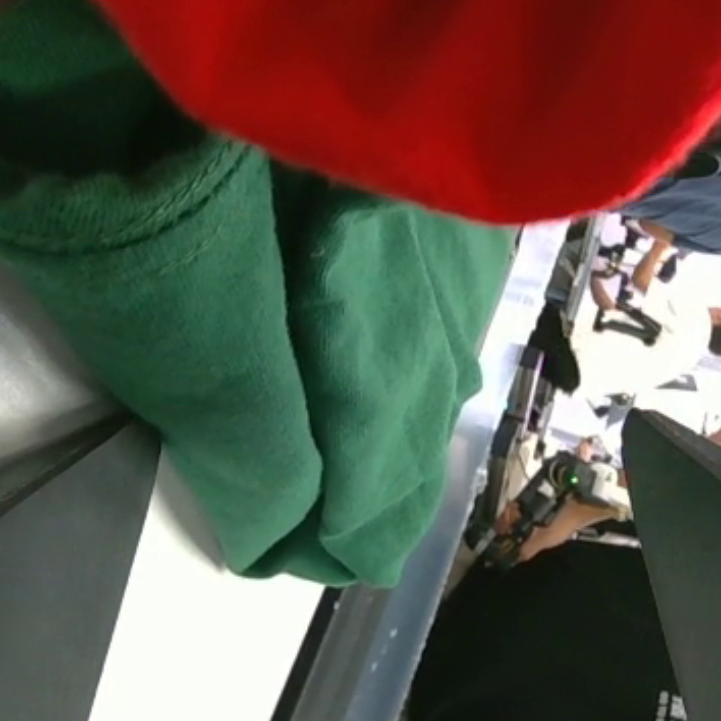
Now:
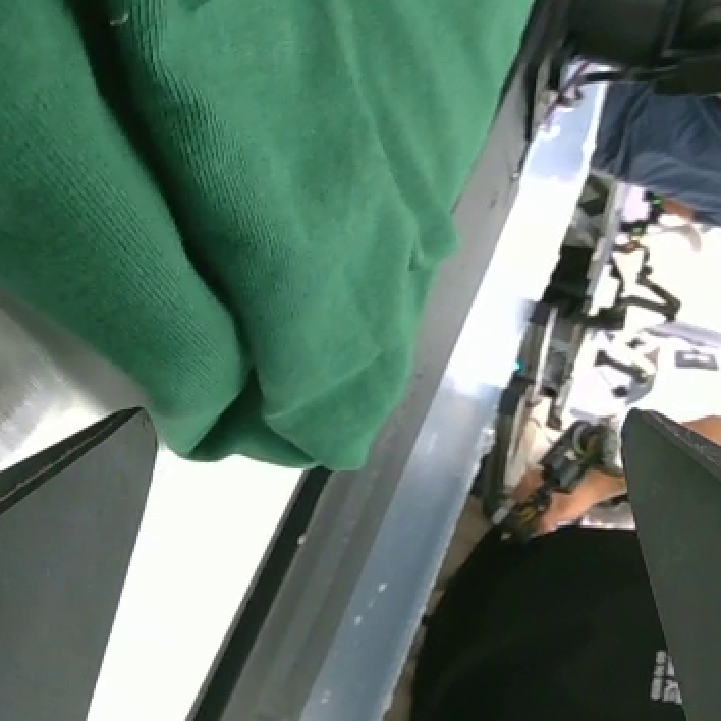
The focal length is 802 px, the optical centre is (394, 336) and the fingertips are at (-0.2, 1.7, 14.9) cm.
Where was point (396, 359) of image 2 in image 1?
[433, 487]
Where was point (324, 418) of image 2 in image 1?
[371, 539]
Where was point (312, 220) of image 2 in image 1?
[390, 376]
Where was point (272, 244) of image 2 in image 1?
[366, 399]
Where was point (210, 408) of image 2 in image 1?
[277, 531]
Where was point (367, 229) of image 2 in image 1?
[423, 378]
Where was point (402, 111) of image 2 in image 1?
[443, 274]
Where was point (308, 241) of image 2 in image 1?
[387, 393]
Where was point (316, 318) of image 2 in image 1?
[381, 455]
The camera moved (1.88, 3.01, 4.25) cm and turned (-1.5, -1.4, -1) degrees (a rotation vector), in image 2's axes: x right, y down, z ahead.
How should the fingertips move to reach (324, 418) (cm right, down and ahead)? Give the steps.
In image 1: (371, 539)
Lens distortion: small
Without the rotation = (371, 539) rotated by (1.5, 1.4, 1) degrees = (387, 516)
Shift in y = 516 - 418 = 98 px
Pixels from centre = 516 - 336 = 180 px
Depth = (focal length · move down - pixels from centre · move ahead) / shift = (802 · 3.01 - 180 · 4.25) / 98 = (2414.02 - 765) / 98 = 1649.02 / 98 = 16.8 cm
Right of the camera = (x - centre x) · depth / focal length = (324 - 394) · 16.8 / 802 = -1.5 cm
Down from the camera = (y - centre y) · depth / focal length = (418 - 336) · 16.8 / 802 = 1.7 cm
From the fingertips = (right, down, depth) - fingertips = (-1.5, 1.7, 16.8) - (-0.2, 1.7, 14.9) = (-1.3, 0.0, 1.9) cm
Would closing now pinch that exact spot? maybe
